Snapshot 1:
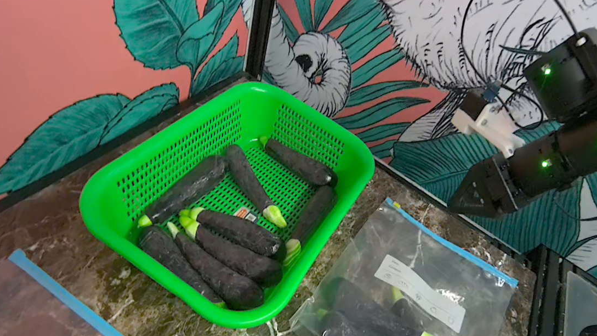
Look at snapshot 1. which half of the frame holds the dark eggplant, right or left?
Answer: left
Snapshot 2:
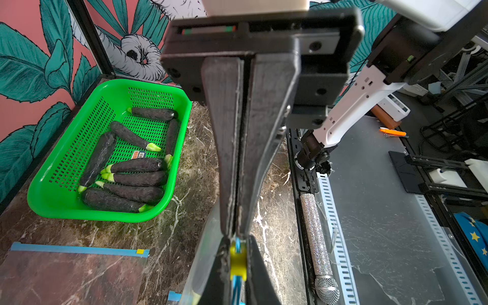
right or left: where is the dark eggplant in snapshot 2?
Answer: left
